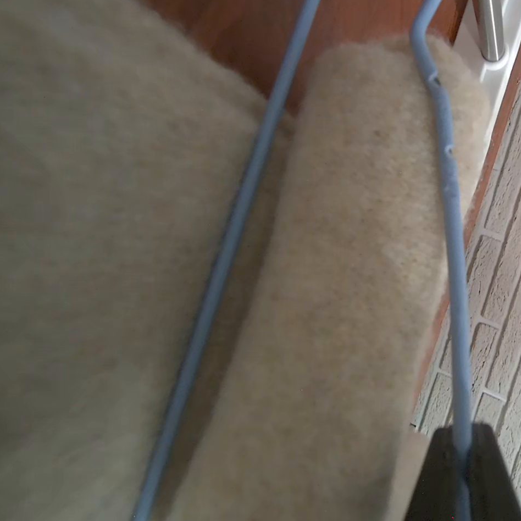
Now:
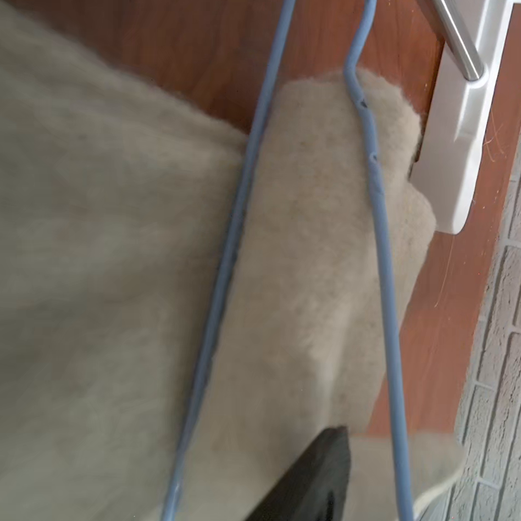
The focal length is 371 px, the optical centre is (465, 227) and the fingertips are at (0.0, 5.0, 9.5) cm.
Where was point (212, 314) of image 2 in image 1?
[202, 321]
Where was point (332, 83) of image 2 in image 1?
[404, 54]
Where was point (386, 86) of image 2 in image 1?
[464, 67]
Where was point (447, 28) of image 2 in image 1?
out of view
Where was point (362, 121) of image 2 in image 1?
[435, 103]
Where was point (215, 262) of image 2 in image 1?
[210, 257]
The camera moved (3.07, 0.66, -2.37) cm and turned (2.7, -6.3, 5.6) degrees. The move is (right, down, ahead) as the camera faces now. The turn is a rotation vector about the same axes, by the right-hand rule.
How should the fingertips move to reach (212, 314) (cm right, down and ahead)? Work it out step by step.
In image 1: (202, 321)
Lens distortion: small
Corrected for the turn = (202, 321) rotated by (-2.7, 6.3, -5.6) degrees = (266, 355)
Disparity in x = 266 - 212 = 54 px
Pixels from centre = 266 - 465 = -199 px
Depth = (focal length · move right - pixels from centre · move ahead) / disparity = (371 · 3.07 - (-199) · (-2.37)) / 54 = (1138.97 - 471.63) / 54 = 667.34 / 54 = 12.4 cm
Right of the camera ≈ -8.5 cm
Down from the camera ≈ 2.7 cm
Offset = (right, down, depth) - fingertips = (-8.5, 2.7, 12.4) - (0.0, 5.0, 9.5) = (-8.5, -2.3, 2.9) cm
Would closing now pinch that exact spot? no
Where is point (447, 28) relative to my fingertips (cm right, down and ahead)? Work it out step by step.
In image 1: out of view, so can't triangulate
Depth ≈ 22.4 cm
Right of the camera ≈ -1.1 cm
Down from the camera ≈ -11.3 cm
Offset = (right, down, depth) - fingertips = (-1.1, -11.3, 22.4) - (0.0, 5.0, 9.5) = (-1.1, -16.3, 12.9) cm
Would closing now pinch that exact spot? no
